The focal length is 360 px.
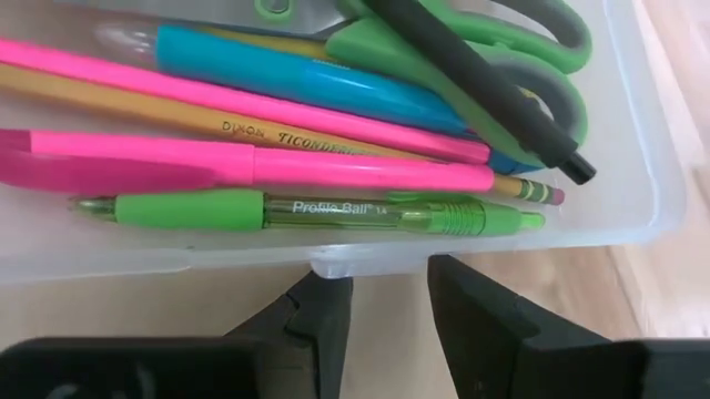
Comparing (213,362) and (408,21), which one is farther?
(408,21)

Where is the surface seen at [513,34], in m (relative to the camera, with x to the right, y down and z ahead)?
(0.047, -0.049, 0.106)

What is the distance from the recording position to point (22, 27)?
0.094m

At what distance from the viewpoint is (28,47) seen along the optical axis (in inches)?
3.21

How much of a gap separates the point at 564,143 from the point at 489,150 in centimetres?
2.0

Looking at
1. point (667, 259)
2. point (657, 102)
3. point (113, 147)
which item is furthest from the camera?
point (657, 102)

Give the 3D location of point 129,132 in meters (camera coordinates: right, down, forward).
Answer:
(-0.058, -0.018, 0.092)

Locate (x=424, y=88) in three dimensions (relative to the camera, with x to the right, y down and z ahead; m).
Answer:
(0.020, -0.032, 0.101)

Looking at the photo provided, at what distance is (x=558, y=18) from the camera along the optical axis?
4.70 inches

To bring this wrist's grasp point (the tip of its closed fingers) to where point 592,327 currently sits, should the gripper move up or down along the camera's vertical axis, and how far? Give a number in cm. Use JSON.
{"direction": "down", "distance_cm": 2.9}

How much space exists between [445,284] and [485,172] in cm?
3.8

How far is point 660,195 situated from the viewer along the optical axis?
0.167 meters

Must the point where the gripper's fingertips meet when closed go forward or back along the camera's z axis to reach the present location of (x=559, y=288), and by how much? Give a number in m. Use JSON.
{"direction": "forward", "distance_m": 0.025}

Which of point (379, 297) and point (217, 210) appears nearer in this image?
point (217, 210)

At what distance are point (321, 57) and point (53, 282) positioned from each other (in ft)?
0.279

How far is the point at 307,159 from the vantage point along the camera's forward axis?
0.093m

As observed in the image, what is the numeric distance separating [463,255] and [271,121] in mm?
76

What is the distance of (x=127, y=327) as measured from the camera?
0.282 feet

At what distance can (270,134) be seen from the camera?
0.093 meters

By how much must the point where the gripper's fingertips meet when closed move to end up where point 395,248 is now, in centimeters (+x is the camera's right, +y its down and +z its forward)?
(0.2, -0.4, 0.5)

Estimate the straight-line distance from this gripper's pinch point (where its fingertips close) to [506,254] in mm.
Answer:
49

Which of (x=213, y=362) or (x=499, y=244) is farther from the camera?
(x=499, y=244)

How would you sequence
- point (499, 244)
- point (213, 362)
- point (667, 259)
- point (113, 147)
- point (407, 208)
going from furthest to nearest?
point (667, 259)
point (499, 244)
point (407, 208)
point (113, 147)
point (213, 362)

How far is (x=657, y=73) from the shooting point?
189mm

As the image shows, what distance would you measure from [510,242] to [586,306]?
40mm

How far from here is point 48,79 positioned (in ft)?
0.267
